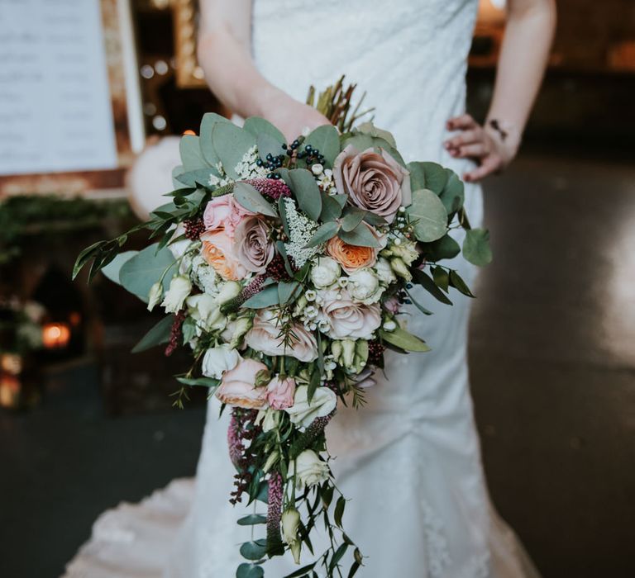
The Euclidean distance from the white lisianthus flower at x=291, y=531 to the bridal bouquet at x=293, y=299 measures 20.6 cm.
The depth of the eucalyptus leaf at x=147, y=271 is 95.0 cm.
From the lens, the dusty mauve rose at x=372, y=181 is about 86.5 cm away.
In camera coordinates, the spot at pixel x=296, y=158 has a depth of 87.5 cm.
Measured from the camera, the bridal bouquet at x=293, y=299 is 85.3 cm away.
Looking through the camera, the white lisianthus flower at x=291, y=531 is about 85.5 cm away.
